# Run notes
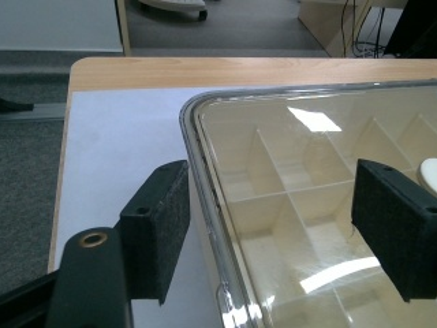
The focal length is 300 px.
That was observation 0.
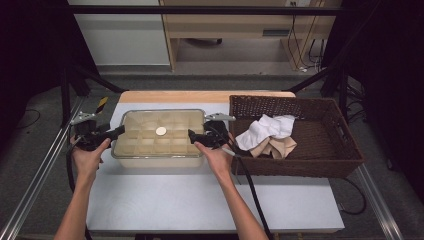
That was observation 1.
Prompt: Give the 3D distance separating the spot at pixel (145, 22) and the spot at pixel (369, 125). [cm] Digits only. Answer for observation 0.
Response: 162.7

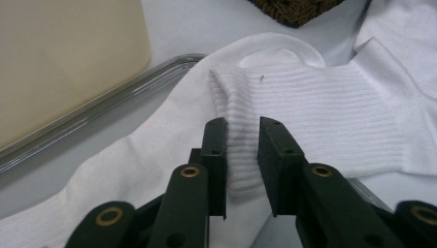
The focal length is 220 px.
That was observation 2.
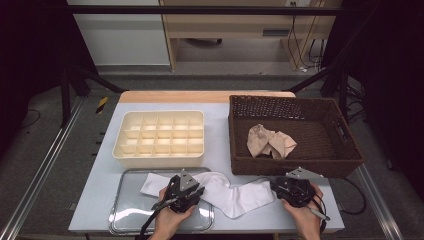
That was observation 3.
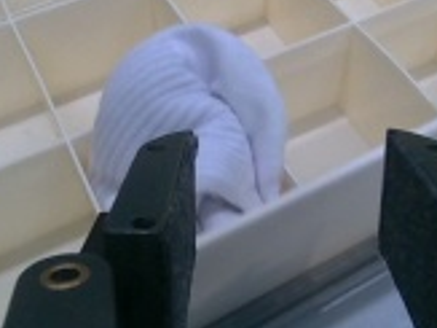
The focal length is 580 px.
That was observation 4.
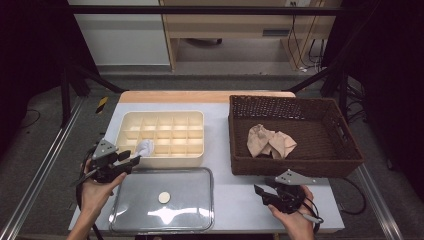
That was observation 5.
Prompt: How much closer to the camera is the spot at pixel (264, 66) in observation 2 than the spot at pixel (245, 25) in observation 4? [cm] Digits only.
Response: 15.3

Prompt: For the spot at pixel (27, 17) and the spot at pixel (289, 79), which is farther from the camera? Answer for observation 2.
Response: spot at pixel (289, 79)

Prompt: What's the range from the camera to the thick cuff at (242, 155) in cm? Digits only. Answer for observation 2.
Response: 9.1

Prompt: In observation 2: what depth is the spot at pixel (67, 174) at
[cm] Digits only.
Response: 11.9

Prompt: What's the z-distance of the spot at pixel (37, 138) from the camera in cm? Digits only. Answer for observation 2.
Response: 12.4

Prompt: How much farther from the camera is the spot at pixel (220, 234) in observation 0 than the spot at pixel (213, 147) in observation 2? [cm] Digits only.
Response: 5.9

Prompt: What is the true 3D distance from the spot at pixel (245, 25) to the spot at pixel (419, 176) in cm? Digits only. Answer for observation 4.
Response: 20.6

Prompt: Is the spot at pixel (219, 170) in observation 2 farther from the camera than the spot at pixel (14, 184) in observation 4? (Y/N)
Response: N

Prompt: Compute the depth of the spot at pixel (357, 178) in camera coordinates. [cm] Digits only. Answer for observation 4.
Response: 15.7

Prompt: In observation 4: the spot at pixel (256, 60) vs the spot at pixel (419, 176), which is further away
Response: spot at pixel (256, 60)

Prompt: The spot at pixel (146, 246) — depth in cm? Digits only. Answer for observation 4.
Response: 7.5

